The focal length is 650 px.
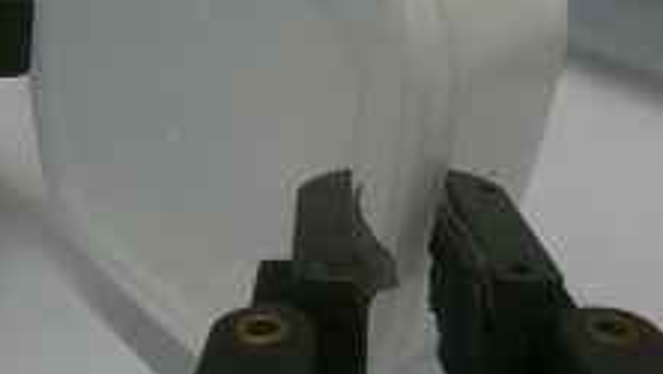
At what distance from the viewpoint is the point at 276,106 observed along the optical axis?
12.6cm

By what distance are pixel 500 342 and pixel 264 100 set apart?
0.073m

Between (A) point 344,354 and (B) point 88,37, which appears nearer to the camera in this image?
(A) point 344,354

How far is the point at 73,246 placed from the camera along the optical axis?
24.9cm

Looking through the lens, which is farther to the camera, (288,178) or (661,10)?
(661,10)

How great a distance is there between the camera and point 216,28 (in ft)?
0.440

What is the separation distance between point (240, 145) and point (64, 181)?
3.39 inches

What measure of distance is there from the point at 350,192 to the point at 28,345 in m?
0.178

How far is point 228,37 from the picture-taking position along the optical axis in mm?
131

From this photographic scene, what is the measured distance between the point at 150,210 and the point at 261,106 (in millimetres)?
66

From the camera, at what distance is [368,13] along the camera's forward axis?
3.79 inches

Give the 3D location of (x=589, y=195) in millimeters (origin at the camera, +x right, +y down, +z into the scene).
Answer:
(84, 3, 210)

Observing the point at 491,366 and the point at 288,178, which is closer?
the point at 491,366

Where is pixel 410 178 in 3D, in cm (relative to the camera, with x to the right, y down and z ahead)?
(1.2, -0.1, 9.9)

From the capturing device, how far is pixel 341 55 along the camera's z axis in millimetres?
103

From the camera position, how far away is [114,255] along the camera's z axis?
19.8 cm

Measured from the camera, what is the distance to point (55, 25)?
18.0 cm

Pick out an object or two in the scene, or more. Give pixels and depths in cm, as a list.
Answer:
- container (216, 85): 14.3 cm
